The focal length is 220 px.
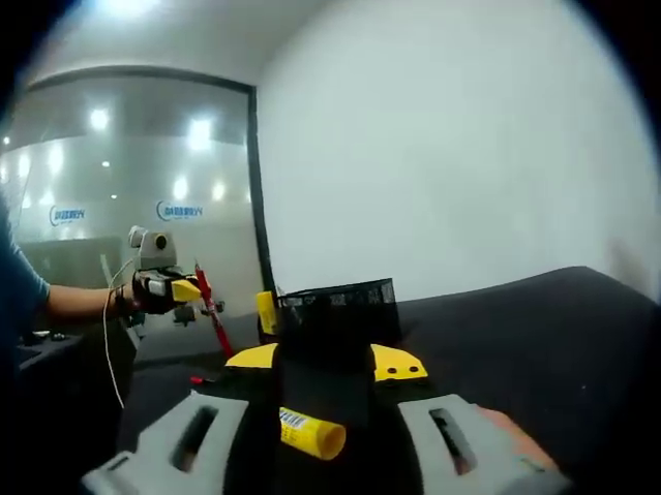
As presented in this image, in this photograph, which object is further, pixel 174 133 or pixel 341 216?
pixel 174 133

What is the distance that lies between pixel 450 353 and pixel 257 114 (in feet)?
5.18

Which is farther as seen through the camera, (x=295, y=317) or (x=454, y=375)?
(x=295, y=317)

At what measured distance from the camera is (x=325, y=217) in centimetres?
83.5

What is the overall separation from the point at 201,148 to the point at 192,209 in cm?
37.6

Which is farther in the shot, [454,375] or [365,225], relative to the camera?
[365,225]

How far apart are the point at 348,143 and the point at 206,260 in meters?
0.81

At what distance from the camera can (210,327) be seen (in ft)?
2.28

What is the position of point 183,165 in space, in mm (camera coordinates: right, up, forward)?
(-762, 424, 894)

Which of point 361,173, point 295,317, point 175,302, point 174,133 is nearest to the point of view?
point 175,302

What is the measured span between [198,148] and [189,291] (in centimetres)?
109.7

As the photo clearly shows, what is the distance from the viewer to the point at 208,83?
3.363ft

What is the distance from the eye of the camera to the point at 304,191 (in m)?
0.91

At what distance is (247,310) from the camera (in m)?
1.01

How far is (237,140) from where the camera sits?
1145 mm

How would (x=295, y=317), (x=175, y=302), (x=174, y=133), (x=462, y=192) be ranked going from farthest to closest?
(x=174, y=133) → (x=462, y=192) → (x=295, y=317) → (x=175, y=302)

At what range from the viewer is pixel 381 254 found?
2.221 feet

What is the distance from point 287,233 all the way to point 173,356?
749 mm

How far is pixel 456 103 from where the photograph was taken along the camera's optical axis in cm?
44.8

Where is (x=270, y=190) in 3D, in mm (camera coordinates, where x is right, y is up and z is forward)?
(-317, 302, 1104)

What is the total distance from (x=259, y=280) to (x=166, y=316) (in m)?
0.52

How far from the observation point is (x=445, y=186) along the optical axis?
519 millimetres

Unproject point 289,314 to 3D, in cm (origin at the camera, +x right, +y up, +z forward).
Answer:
(-7.9, -12.8, 39.9)
